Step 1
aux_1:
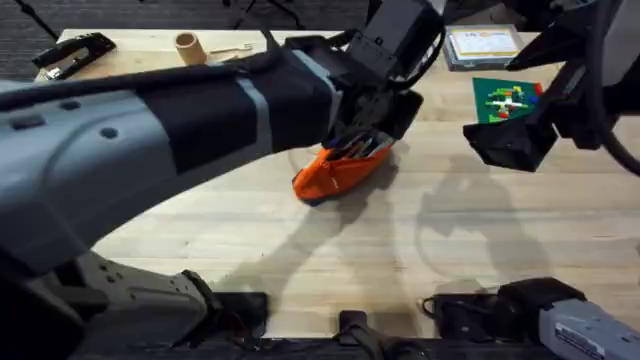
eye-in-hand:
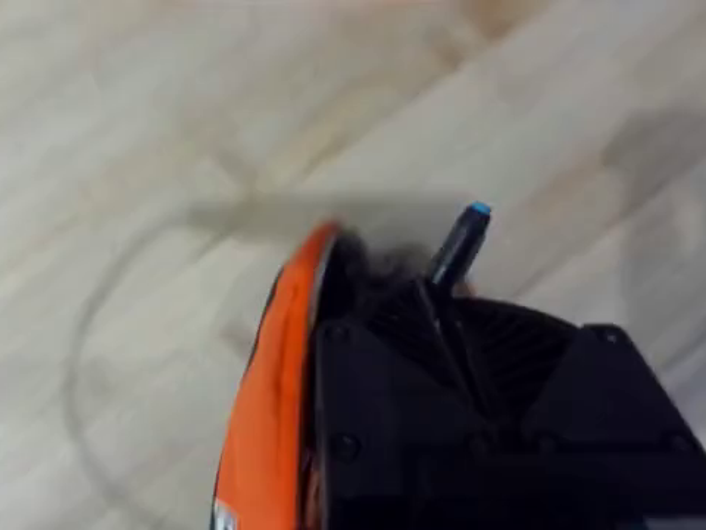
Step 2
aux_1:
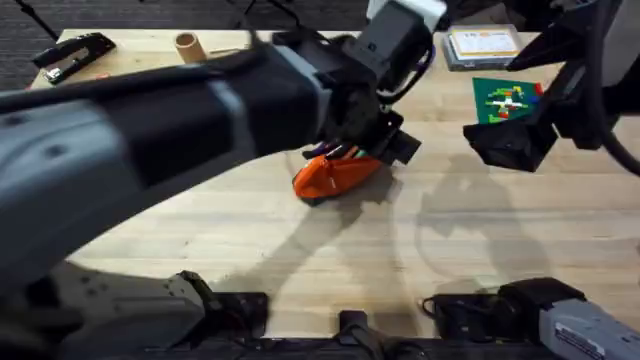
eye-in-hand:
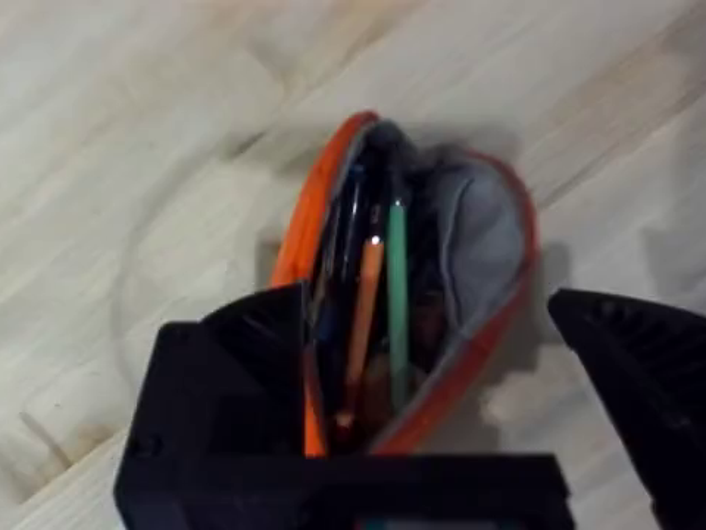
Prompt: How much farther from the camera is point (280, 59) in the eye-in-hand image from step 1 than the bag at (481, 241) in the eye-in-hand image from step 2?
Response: 2.8 in

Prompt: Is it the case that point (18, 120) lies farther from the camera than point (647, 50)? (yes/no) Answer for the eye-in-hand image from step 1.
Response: No

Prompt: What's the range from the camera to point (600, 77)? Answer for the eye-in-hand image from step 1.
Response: Roughly 14.2 in

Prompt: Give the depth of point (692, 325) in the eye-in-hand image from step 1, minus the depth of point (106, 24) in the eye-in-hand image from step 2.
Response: 1.8 in

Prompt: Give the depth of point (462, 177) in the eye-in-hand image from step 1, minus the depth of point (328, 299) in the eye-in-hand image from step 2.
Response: 2.5 in

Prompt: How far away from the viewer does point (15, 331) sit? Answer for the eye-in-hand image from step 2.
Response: Roughly 12.3 in

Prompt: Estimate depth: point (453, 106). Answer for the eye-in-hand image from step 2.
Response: Roughly 12.7 in

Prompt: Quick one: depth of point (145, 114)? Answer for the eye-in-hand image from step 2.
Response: Roughly 12.2 in

